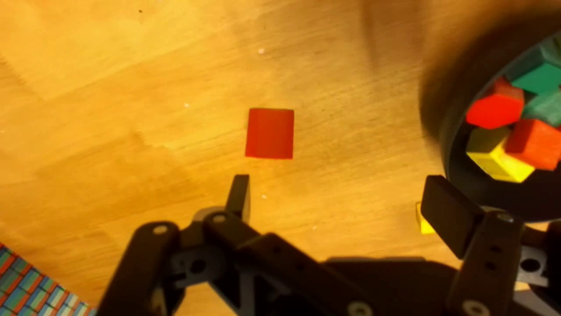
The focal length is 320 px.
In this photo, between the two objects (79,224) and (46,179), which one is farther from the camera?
(79,224)

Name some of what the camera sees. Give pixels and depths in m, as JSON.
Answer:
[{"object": "red wedge-shaped block", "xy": [270, 133], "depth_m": 0.276}, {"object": "black bowl", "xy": [499, 198], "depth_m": 0.280}]

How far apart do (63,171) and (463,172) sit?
392 millimetres

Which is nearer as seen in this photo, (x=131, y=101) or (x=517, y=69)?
(x=517, y=69)

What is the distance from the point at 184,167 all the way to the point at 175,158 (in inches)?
0.57

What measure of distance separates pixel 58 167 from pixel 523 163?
0.43 m

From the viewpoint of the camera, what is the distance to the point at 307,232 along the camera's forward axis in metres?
0.39

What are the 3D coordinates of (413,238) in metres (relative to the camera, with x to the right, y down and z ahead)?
(0.159, 0.095, 0.389)

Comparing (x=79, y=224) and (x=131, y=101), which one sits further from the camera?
(x=79, y=224)

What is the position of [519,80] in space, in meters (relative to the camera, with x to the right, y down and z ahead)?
(0.163, -0.055, 0.221)

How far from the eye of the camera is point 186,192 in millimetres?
354

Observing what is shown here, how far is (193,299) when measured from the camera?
0.50 meters

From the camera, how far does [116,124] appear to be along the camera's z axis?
11.89 inches

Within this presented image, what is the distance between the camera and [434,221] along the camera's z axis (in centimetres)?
15.2

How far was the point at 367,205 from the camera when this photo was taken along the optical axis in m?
0.36

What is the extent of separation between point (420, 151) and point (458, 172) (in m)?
0.04

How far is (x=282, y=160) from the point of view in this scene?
1.058ft

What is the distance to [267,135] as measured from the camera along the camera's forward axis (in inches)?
10.82
